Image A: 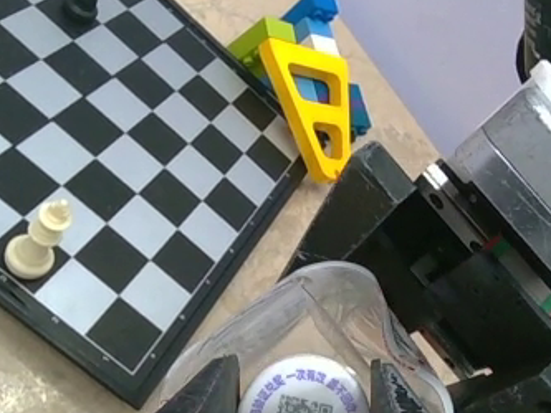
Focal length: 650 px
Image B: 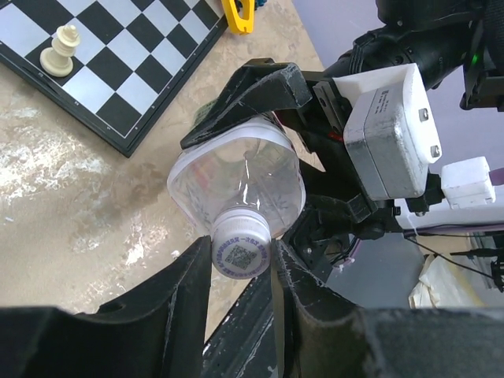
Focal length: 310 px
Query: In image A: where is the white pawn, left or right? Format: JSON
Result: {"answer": "left"}
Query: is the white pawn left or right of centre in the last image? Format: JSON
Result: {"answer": "left"}
